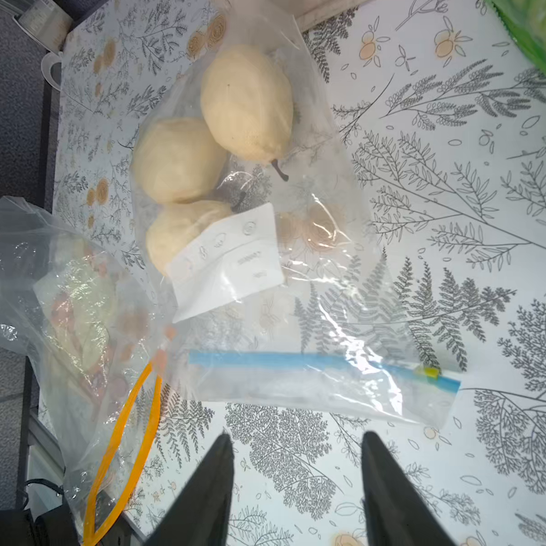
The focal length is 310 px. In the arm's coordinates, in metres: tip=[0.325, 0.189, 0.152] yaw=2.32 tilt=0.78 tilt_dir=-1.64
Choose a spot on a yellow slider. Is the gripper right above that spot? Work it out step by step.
Yellow slider: pixel (430, 373)
Where the gripper would land: (409, 368)
Error right in the picture ≈ 0.014 m
Error up in the picture ≈ -0.002 m
Picture right, in the arm's axes = (cos(yaw), sin(yaw)) = (cos(2.32), sin(2.32)) = (-0.681, 0.732)
Picture up, in the arm's axes = (-sin(yaw), cos(yaw)) = (-0.732, -0.681)
Move = error right × picture right + error up × picture up = 0.014 × (-0.681, 0.732) + (-0.002) × (-0.732, -0.681) = (-0.008, 0.012) m
New position = tip + move = (0.325, 0.189) + (-0.008, 0.012) = (0.317, 0.201) m
Length of the move = √((-0.008)² + 0.012²) = 0.014 m
Lined up (within 0.02 m)? 0.014 < 0.02, so yes
